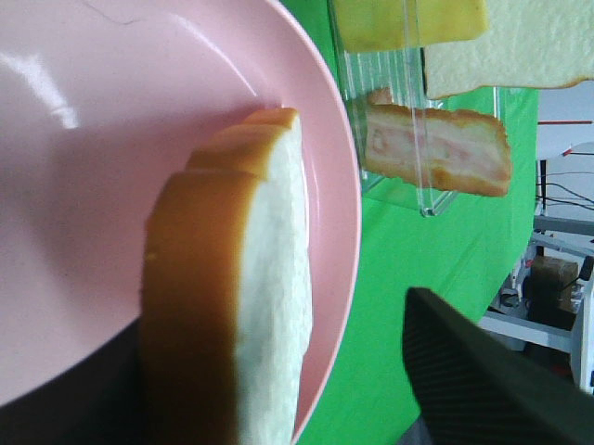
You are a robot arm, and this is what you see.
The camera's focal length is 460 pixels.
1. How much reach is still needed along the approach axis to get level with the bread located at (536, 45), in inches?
~7.7 in
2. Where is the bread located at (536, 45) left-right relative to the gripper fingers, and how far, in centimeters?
right 15.1 cm
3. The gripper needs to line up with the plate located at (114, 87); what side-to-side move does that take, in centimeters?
left 5.8 cm
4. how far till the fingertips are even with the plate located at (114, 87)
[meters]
~0.053 m
